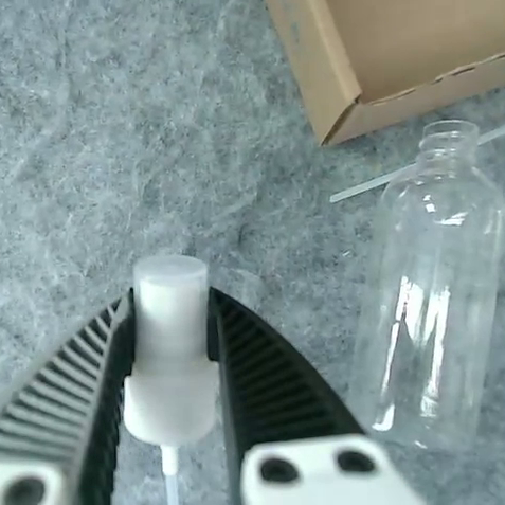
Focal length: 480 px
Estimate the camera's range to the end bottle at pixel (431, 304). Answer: About 18.4 centimeters
